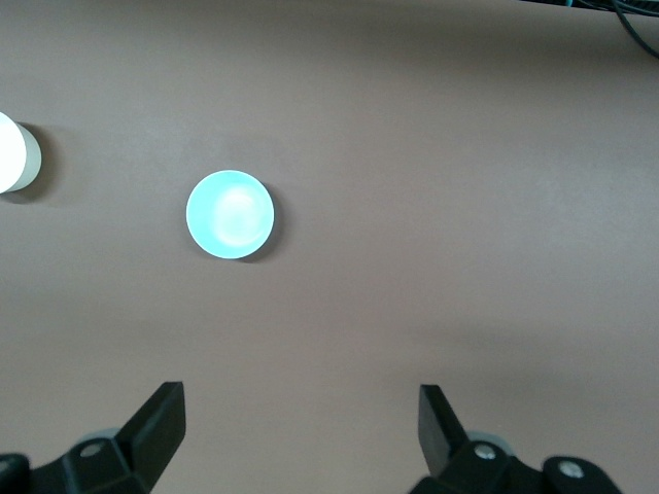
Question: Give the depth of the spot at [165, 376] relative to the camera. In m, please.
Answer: about 0.583 metres

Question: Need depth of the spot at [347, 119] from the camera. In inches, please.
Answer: about 22.4 inches

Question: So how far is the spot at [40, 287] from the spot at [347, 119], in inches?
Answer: about 20.2 inches

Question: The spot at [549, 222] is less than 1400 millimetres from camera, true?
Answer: yes

